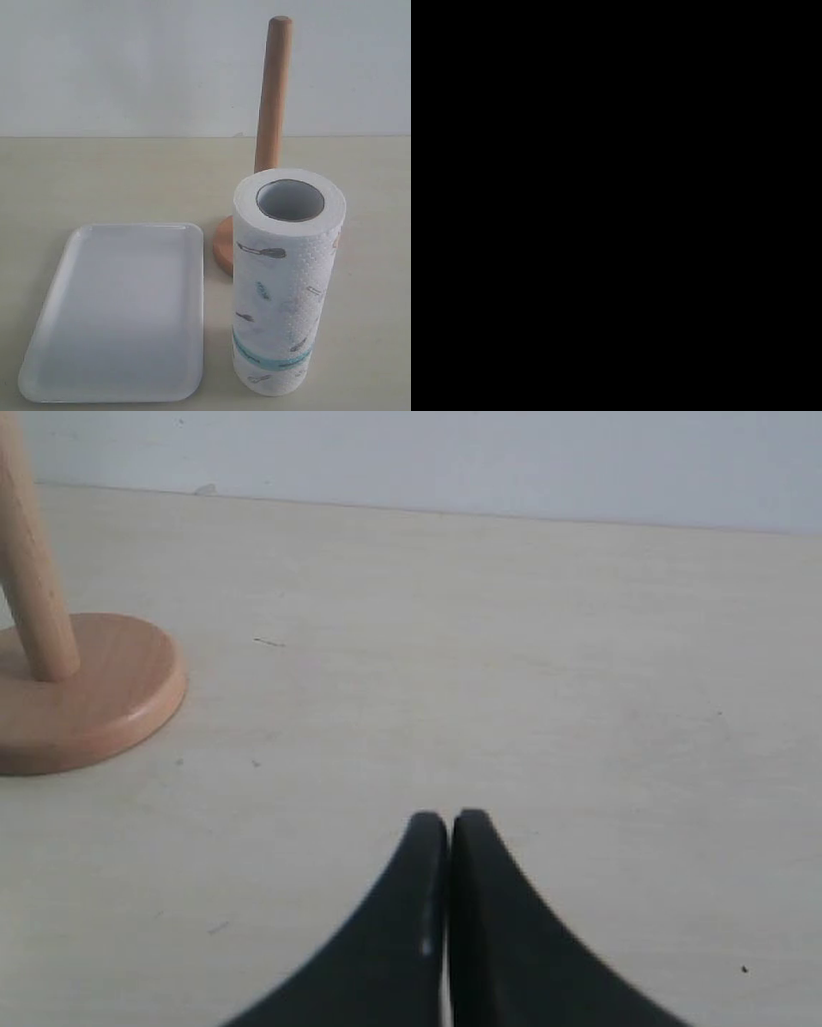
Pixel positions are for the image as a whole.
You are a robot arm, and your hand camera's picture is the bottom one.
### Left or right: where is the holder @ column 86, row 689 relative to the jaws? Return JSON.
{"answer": "left"}

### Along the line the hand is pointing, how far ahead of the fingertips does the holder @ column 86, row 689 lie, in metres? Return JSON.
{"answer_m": 0.262}

